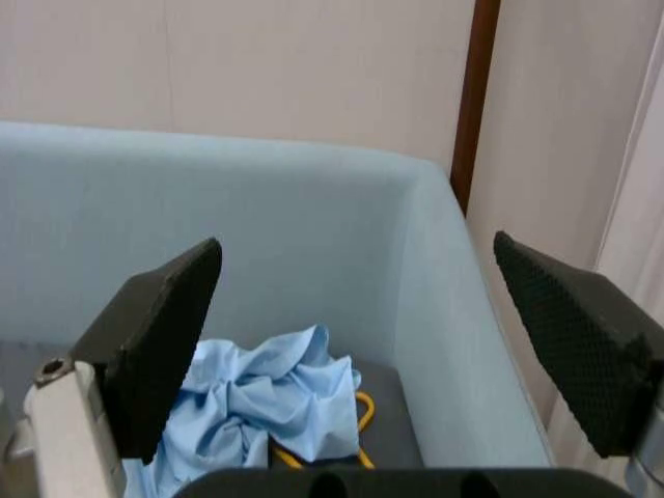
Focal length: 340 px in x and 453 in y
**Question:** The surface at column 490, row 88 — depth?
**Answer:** ~79.0 centimetres.

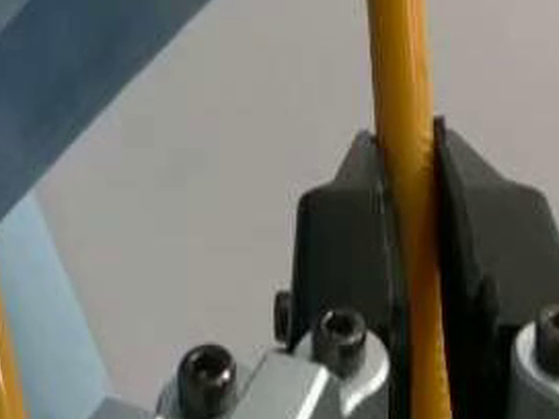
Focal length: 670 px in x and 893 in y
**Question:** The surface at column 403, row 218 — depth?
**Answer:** ~12.4 centimetres.

